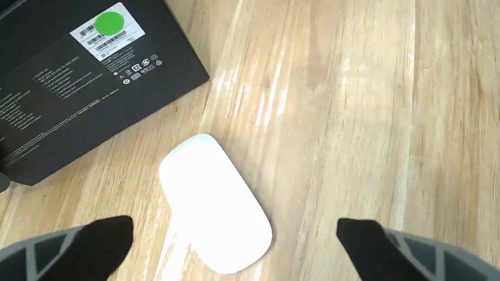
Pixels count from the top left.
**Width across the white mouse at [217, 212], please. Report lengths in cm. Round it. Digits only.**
7

